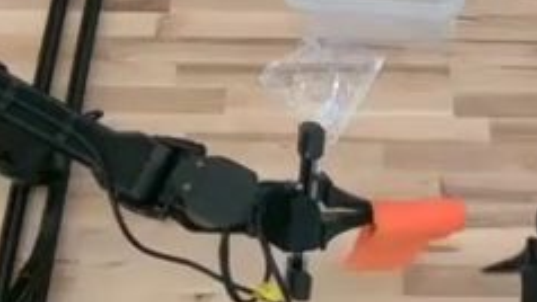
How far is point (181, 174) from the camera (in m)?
0.643
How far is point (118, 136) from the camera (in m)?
0.706
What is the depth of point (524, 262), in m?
0.754
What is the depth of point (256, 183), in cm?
73.5
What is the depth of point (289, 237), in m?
0.668
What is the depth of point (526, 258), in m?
0.748
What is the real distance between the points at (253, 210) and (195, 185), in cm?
9.3
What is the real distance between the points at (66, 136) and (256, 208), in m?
0.194
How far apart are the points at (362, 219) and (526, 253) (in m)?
0.175
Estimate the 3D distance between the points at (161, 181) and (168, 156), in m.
0.025
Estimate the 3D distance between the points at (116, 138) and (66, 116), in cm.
5.1
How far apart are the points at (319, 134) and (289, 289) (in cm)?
16.3
